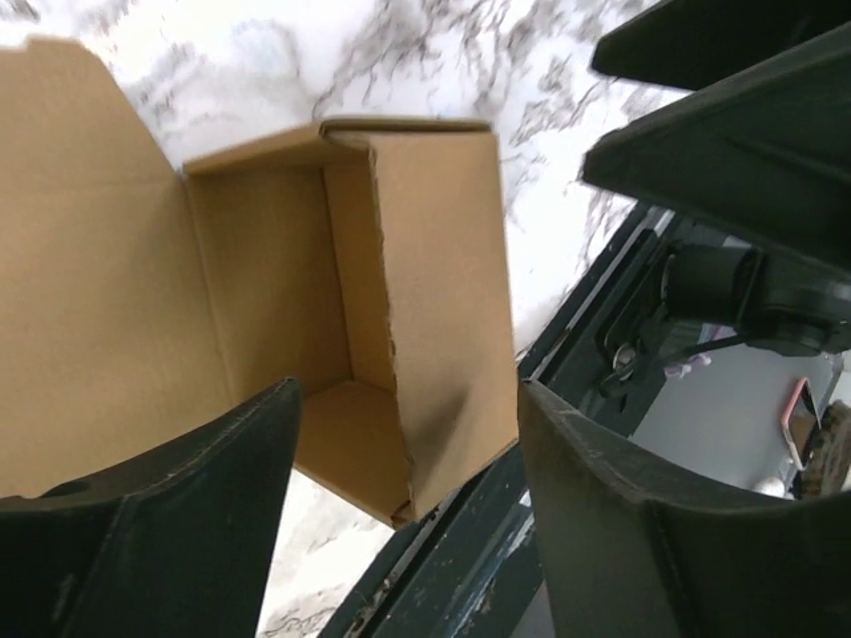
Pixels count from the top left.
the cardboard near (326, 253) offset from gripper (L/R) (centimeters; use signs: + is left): 4.1
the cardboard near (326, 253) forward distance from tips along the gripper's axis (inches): 3.9
